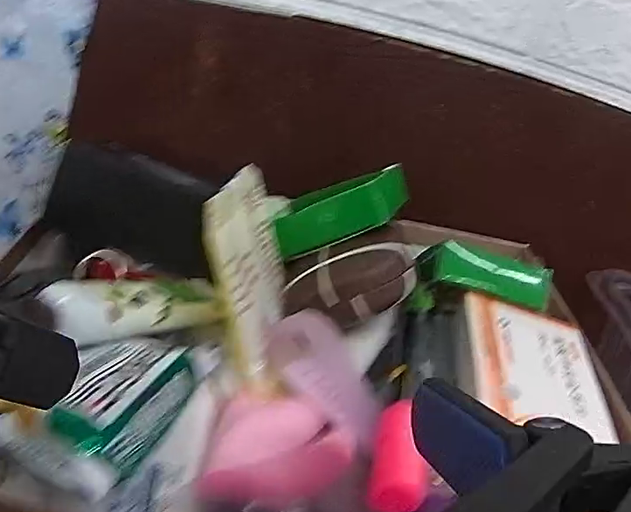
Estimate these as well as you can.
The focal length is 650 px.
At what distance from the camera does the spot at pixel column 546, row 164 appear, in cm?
42.2 centimetres
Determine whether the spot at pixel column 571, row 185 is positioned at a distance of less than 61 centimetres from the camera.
yes
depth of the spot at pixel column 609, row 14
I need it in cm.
42.6 centimetres
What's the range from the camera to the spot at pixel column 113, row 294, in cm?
24.0 centimetres
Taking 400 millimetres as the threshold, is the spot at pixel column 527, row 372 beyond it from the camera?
no
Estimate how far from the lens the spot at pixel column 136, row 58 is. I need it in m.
0.393 metres
